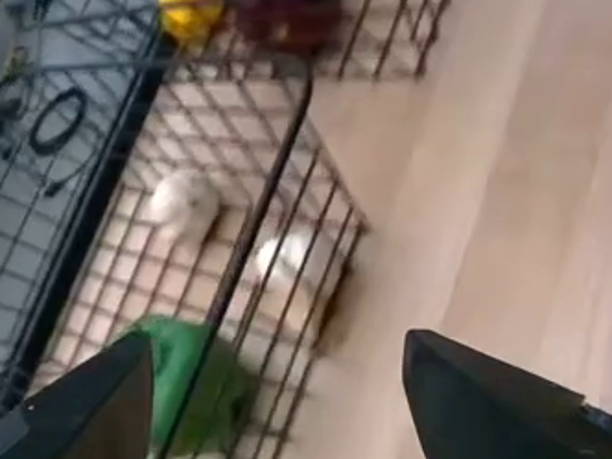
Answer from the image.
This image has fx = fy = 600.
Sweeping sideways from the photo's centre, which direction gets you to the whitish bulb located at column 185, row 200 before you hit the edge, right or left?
left
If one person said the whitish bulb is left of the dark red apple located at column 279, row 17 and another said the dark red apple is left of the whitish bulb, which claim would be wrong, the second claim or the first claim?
the second claim
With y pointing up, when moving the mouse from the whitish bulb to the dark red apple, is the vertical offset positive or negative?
positive
